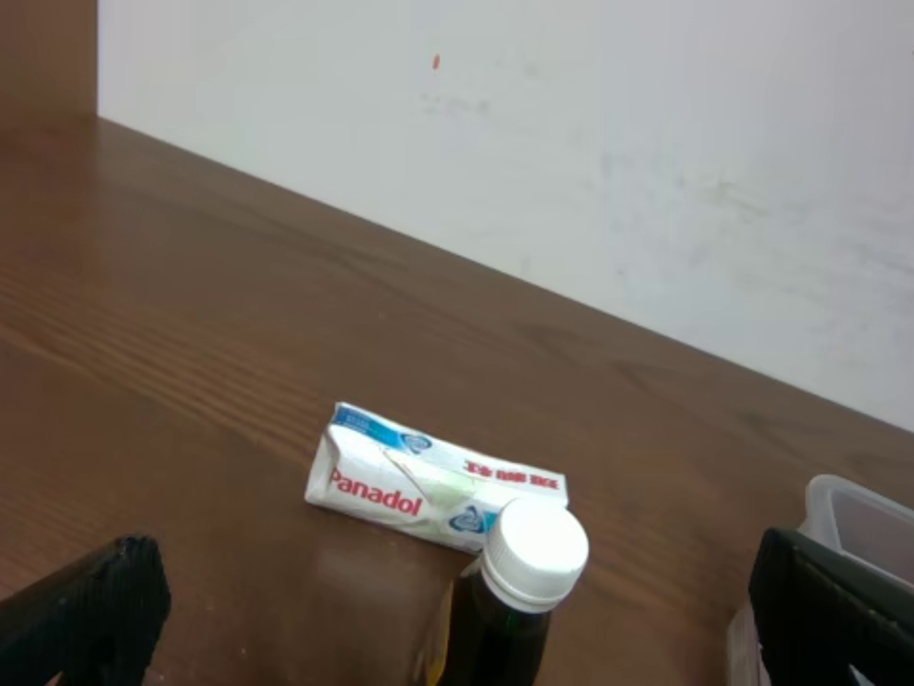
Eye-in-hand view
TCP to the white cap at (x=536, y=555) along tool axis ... 6.6 cm
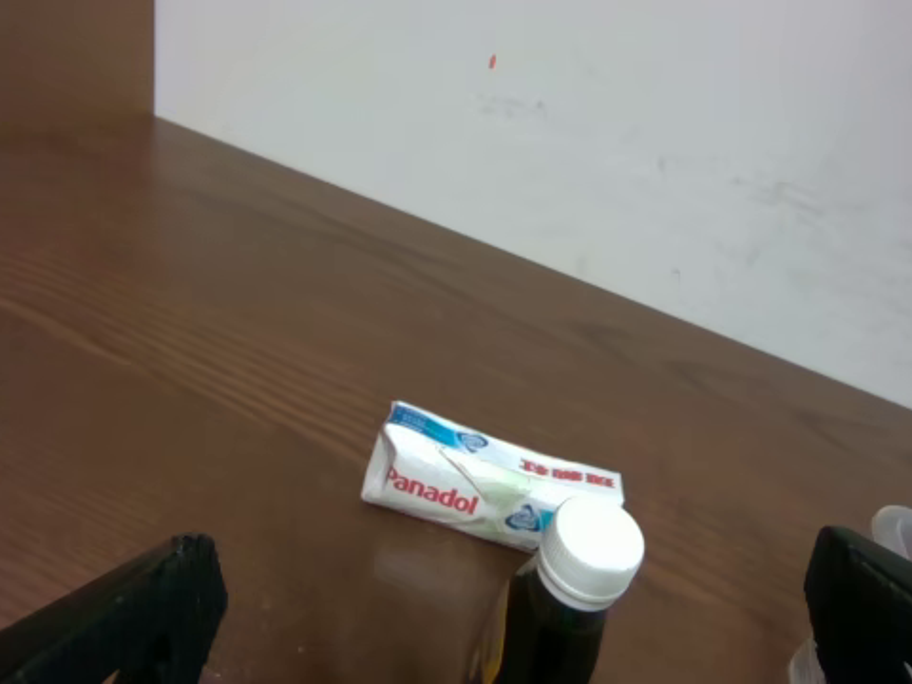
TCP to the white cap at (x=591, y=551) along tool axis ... 6.6 cm
